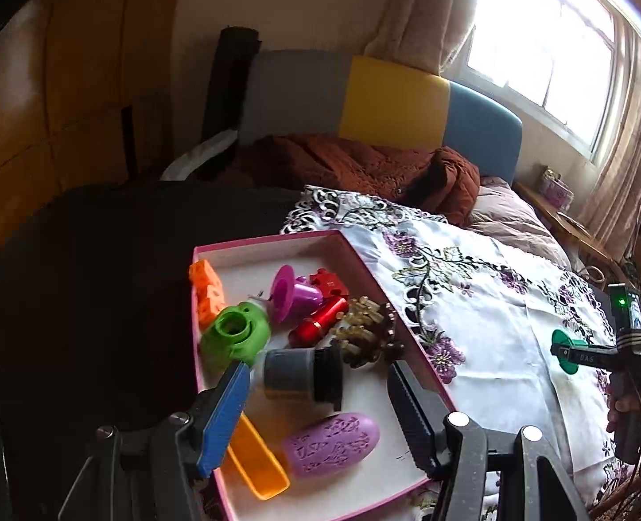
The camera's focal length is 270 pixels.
Tell me how far into the scene the embroidered cloth at (479, 337) sits, measured from the camera. (Unit: mm) 291
Do you think the rust-brown blanket at (347, 168) or the colour-block headboard at (382, 102) is closer to the camera? rust-brown blanket
Please report the distance between the lens and point (255, 371). (Unit: mm) 219
Which one is deeper in the image, the pink-rimmed tray at (359, 257) or the dark brown crown-topped goblet at (369, 331)? pink-rimmed tray
Let me know how far beyond point (279, 328) point (420, 306) sits along the viewing direction. (Unit: mm) 66
